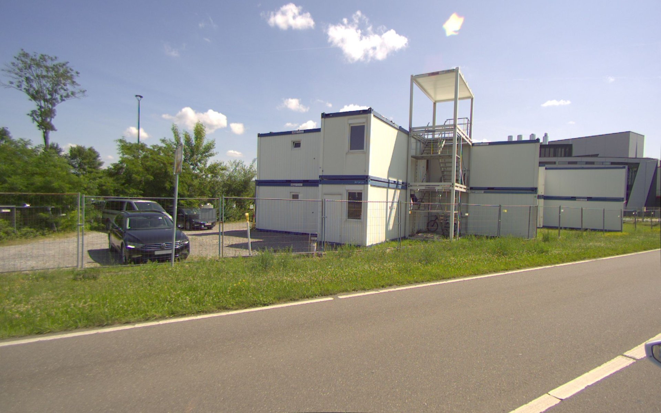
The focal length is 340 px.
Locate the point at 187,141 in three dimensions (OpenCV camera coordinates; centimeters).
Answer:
(-1195, -530, 2789)

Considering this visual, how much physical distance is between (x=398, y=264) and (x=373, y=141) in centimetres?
775

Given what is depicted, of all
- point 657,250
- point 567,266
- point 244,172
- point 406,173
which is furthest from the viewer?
point 244,172

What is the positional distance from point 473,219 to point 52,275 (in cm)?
2026

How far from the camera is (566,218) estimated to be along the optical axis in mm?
32177

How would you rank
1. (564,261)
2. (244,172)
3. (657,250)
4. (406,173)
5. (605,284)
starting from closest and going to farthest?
(605,284) → (564,261) → (657,250) → (406,173) → (244,172)

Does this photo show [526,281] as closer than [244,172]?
Yes

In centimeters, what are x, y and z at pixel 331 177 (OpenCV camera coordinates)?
(-10, -140, 1543)

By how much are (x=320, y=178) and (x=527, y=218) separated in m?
12.7

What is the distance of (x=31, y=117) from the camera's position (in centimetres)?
5762

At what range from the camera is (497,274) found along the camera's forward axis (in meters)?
7.68

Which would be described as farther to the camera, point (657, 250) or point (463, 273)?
point (657, 250)

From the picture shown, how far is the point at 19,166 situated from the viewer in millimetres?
19437

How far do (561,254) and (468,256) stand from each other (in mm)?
3563

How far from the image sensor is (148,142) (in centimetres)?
2628

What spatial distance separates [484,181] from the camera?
20.7 metres

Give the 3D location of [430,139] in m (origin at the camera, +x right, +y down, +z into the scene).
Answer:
(5.95, -4.09, 20.60)

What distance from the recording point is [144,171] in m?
23.9

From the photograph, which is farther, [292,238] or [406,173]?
[406,173]

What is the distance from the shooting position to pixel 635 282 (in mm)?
7074

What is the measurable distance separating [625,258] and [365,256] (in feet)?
26.5

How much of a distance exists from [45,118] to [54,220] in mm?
52342

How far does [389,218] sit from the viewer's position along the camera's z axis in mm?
16538
